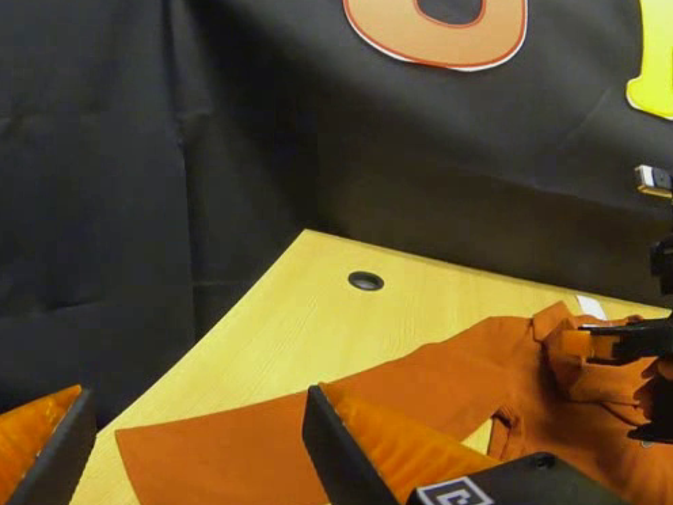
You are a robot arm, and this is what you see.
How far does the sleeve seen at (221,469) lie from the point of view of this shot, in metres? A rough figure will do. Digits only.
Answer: 0.29
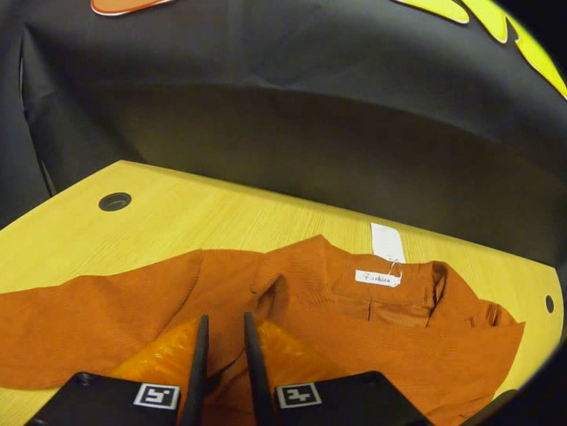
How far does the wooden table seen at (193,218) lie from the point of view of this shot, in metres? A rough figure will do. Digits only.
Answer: 0.33
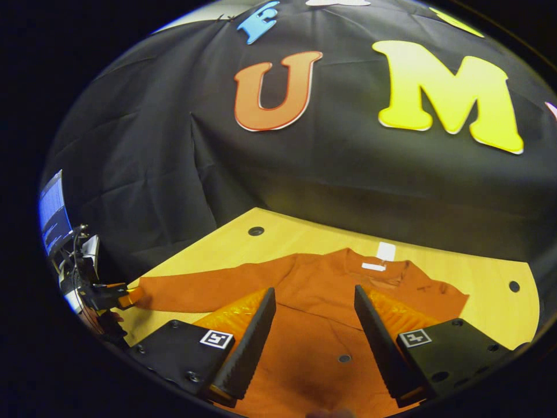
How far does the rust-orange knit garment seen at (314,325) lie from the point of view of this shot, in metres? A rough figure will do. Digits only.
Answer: 0.28
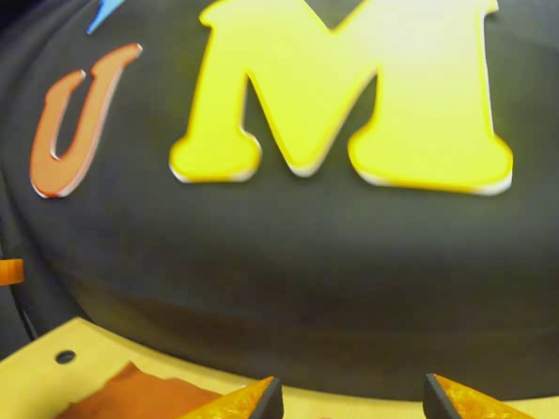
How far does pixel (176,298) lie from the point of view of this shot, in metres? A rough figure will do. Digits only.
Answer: 0.37
